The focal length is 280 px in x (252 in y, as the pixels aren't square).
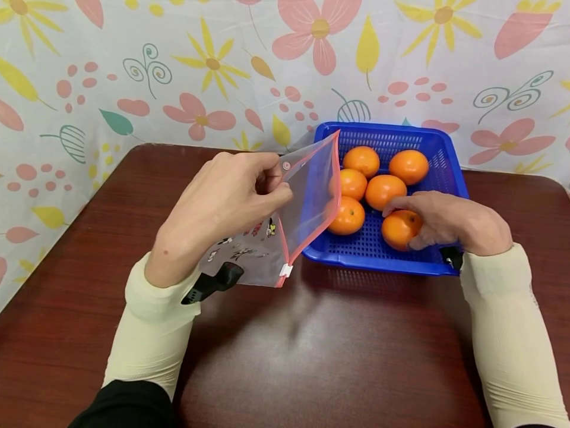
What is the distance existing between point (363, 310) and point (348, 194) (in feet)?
0.746

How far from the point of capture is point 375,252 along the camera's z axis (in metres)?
0.498

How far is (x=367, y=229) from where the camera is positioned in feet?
1.718

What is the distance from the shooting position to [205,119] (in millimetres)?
625

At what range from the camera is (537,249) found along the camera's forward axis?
47.2 cm

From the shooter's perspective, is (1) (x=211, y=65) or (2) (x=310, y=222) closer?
(2) (x=310, y=222)

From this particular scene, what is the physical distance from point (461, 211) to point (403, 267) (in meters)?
0.109

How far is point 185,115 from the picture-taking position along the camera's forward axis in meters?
0.626

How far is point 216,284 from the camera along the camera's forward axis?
0.315 meters

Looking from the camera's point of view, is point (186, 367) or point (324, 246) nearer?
point (186, 367)

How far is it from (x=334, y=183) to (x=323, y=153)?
68mm

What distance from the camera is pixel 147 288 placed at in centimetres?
27.6

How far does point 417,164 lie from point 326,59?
0.270 meters

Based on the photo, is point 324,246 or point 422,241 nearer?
point 422,241

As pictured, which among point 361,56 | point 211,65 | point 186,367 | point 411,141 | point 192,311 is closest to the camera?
point 192,311

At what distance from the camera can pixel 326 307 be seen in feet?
1.479

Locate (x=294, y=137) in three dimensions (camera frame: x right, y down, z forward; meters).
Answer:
(0.023, -0.187, 0.623)

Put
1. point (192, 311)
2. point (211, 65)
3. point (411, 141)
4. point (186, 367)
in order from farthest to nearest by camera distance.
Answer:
point (411, 141), point (211, 65), point (186, 367), point (192, 311)

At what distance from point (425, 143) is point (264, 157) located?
41.8 centimetres

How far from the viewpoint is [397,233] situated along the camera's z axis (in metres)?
0.442

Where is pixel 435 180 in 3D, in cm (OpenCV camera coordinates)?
(29.2, -7.2, 52.6)

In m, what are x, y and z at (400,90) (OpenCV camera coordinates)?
(0.209, -0.248, 0.492)

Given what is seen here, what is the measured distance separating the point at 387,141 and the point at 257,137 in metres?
0.284
